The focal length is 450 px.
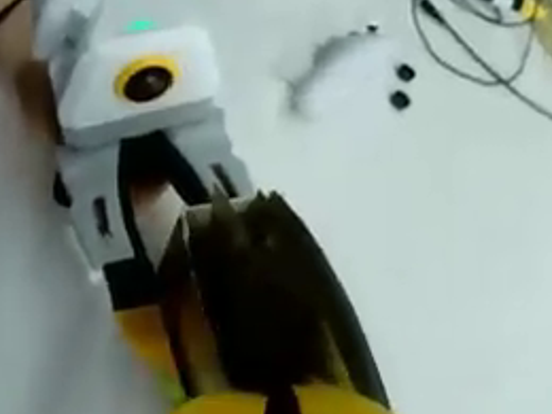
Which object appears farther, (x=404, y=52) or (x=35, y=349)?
(x=404, y=52)

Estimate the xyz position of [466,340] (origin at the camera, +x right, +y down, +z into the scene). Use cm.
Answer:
(15.9, 11.4, 34.5)

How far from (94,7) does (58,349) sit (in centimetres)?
19.0

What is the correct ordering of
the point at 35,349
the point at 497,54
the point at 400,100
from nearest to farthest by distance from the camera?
the point at 35,349, the point at 400,100, the point at 497,54

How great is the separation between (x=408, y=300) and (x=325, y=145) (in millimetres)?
144

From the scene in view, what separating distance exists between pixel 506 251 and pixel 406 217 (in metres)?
0.127

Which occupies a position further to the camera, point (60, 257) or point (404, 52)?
point (404, 52)

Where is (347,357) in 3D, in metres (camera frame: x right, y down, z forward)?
(0.019, 0.041, 0.117)

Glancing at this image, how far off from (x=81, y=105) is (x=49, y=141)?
0.130 m

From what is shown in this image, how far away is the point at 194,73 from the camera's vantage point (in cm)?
19.5

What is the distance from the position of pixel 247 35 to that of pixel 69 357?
311 mm

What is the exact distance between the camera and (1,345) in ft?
0.727

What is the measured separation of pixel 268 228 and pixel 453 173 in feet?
1.129

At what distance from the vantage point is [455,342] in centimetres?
34.0

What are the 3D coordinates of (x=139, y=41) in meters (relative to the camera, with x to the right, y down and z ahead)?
(-0.055, -0.066, 0.168)

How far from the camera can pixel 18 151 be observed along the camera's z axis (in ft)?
0.892

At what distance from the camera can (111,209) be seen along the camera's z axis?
0.196 meters

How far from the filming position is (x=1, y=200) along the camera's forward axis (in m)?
0.255

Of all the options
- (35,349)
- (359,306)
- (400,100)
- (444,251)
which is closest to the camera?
(35,349)

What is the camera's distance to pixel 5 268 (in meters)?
0.241

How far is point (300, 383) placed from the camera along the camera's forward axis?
113 millimetres

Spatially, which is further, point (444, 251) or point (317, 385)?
point (444, 251)

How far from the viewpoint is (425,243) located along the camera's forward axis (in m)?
0.370
